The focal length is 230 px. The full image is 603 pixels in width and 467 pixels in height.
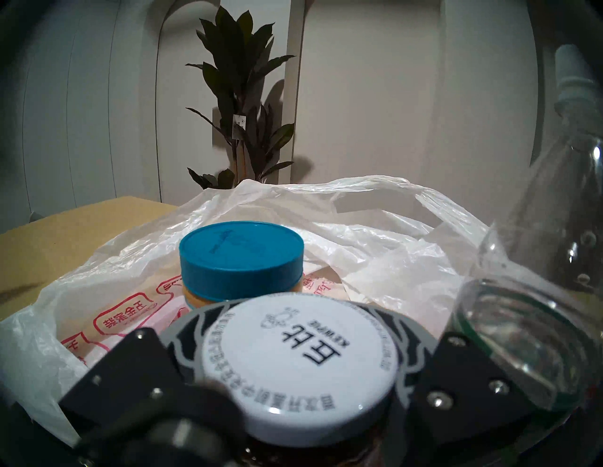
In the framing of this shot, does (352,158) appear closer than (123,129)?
Yes

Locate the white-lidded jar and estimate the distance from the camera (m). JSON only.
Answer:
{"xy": [299, 362], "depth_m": 0.064}

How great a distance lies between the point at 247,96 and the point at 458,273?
1.418 meters

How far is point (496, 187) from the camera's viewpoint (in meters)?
0.975

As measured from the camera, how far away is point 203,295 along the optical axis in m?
0.121

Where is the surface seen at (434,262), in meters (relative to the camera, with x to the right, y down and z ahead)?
(0.122, 0.027, 0.198)

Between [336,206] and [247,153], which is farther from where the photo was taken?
[247,153]

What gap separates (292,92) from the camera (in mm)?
1296

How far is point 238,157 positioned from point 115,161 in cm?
148.0

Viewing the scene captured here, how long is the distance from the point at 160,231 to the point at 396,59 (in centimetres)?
148.5

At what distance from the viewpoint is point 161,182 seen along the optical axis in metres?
2.002

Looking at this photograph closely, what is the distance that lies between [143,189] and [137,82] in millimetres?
897

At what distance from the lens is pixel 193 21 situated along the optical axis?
1416mm

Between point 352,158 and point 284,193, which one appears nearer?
point 284,193

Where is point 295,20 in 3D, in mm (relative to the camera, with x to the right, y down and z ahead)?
(-17, -1205, 1118)

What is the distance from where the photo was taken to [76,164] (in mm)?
1584

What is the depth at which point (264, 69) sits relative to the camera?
1.044 meters

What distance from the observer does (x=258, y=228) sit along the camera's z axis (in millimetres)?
162
